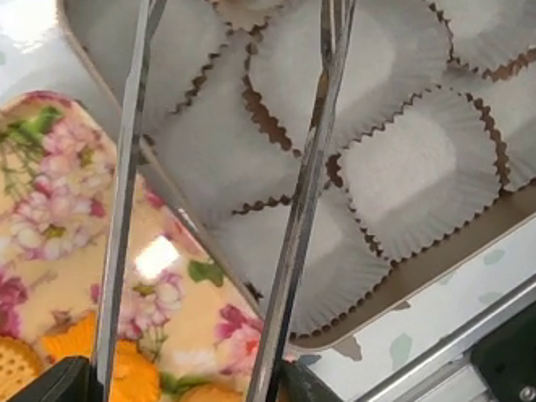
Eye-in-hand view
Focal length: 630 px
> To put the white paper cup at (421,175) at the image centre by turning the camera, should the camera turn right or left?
right
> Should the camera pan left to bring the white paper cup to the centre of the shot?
no
